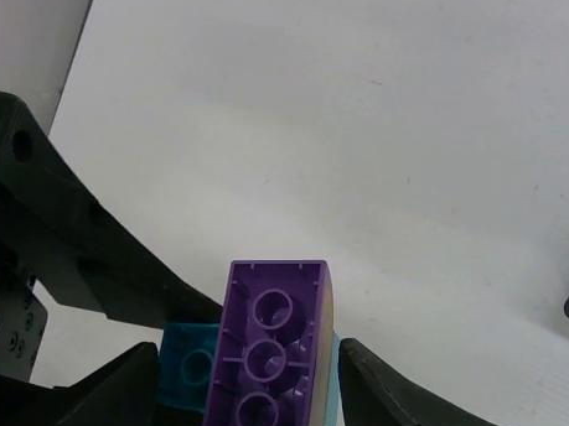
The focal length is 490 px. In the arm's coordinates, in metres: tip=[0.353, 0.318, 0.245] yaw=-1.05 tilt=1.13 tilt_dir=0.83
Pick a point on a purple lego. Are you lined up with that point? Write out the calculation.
Purple lego: pixel (272, 360)
Going straight down, the gripper lands at: (435, 358)
Offset right in the picture ≈ 0.005 m, ignoring height (the point only appears left of the landing spot because of the viewpoint)
Offset up in the picture ≈ -0.003 m
Picture right, in the arm's axes = (cos(yaw), sin(yaw)) = (cos(-1.05), sin(-1.05)) = (0.498, -0.867)
Picture up, in the arm's axes = (-sin(yaw), cos(yaw)) = (0.867, 0.498)
Move = offset right × picture right + offset up × picture up = 0.005 × (0.498, -0.867) + (-0.003) × (0.867, 0.498) = (0.000, -0.006) m
Target = tip + move = (0.353, 0.318) + (0.000, -0.006) = (0.353, 0.312) m
Length of the move = √(0.000² + (-0.006)²) = 0.006 m
Lined up (within 0.02 m)? 0.006 < 0.02, so yes
